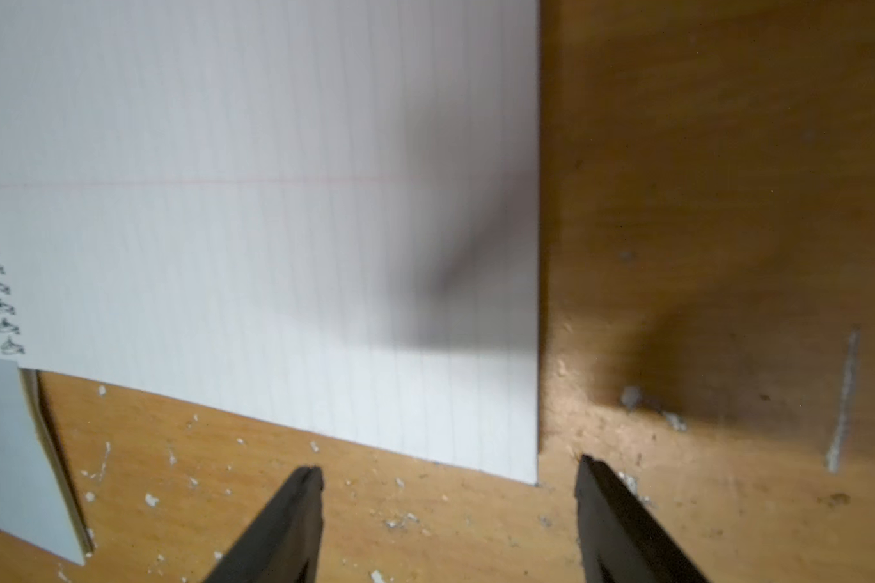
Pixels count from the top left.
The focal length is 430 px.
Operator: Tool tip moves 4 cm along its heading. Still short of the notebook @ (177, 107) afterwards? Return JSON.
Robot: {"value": true}
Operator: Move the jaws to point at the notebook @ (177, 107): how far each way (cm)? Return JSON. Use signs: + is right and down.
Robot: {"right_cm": -7.9, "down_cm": -6.5}
